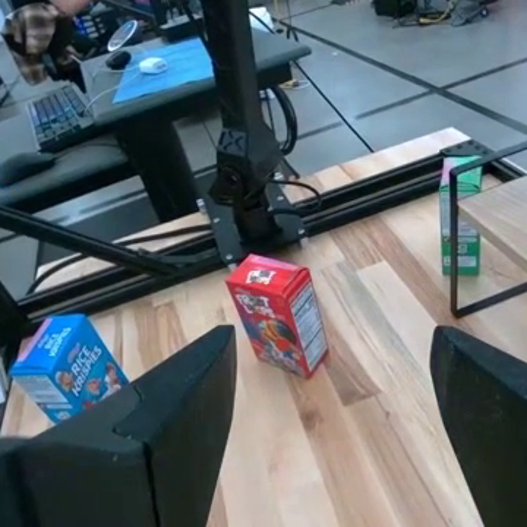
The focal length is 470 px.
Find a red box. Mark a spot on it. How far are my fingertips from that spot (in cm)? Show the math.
Where the fingertips would meet: at (338, 347), depth ≈ 10.9 cm
Red box: at (275, 314), depth ≈ 45.6 cm
Ahead = object depth - fingertip depth = 45.6 - 10.9 = 34.7 cm
Right of the fingertips ≈ -2.6 cm
Down from the fingertips ≈ 2.7 cm
Distance = sqrt(ahead^2 + right^2 + down^2) = sqrt(34.7^2 + (-2.6)^2 + 2.7^2) = 34.9 cm
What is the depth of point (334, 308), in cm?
58.0
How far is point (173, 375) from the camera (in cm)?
7.8
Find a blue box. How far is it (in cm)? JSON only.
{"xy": [63, 368], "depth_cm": 43.7}
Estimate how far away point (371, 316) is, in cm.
55.4
